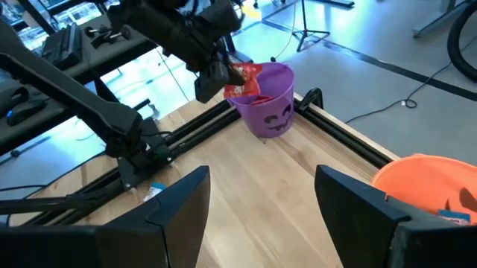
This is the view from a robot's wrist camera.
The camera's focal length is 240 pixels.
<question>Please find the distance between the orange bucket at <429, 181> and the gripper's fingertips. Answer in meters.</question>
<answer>0.321 m</answer>
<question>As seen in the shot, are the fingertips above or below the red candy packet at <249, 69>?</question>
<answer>below</answer>
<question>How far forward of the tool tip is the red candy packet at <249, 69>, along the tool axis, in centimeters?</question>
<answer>34.7 cm</answer>
